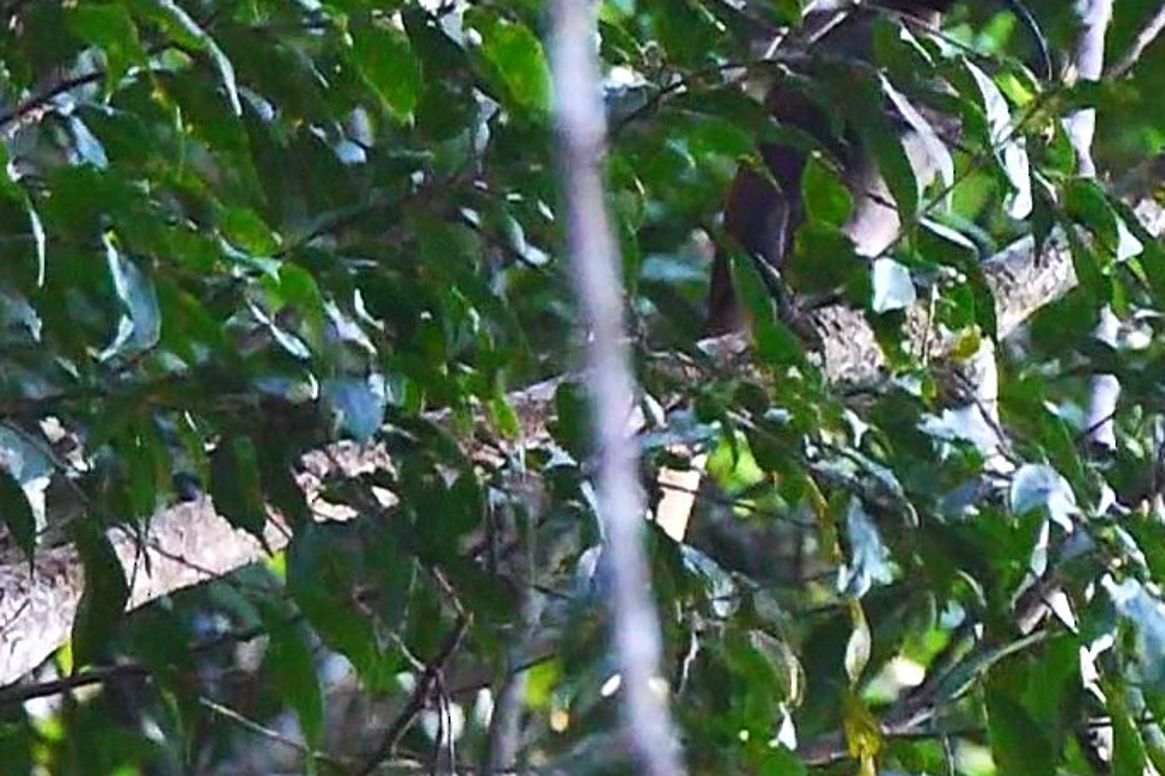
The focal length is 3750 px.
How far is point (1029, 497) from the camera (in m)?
1.677
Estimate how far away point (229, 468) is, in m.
1.641
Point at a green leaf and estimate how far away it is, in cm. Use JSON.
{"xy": [96, 594], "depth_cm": 162.6}
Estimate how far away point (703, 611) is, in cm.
168.9
